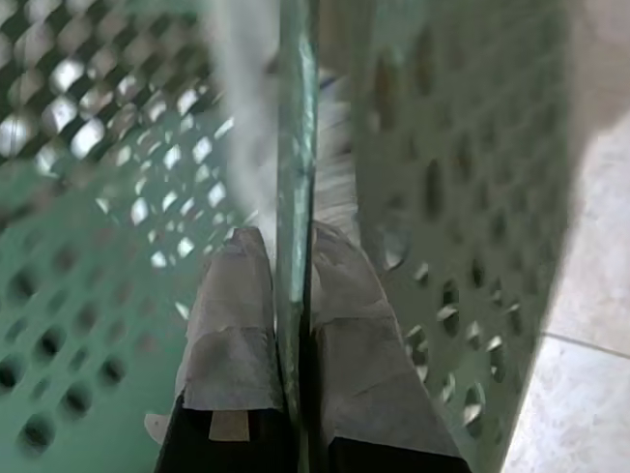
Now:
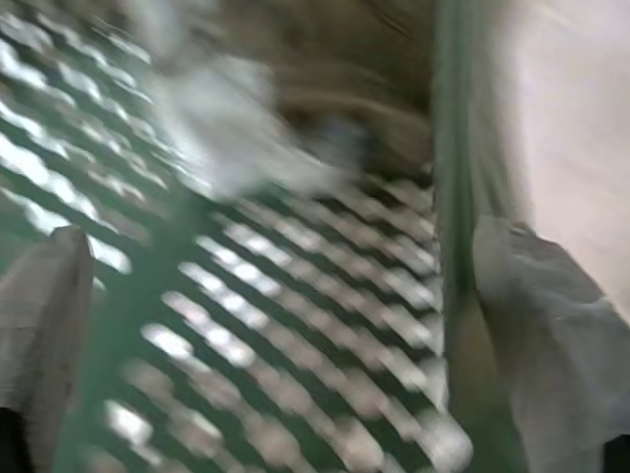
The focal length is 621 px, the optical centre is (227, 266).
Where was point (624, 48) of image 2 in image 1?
out of view
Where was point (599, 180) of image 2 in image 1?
out of view
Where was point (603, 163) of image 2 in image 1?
out of view
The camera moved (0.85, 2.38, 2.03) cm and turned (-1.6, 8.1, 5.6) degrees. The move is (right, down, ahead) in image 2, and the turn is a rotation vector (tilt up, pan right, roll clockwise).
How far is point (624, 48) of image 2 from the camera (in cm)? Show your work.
Match in image 1: out of view, so can't triangulate
Depth by eye ≈ 47.7 cm
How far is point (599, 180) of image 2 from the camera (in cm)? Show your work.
Match in image 1: out of view, so can't triangulate
Depth by eye ≈ 52.5 cm
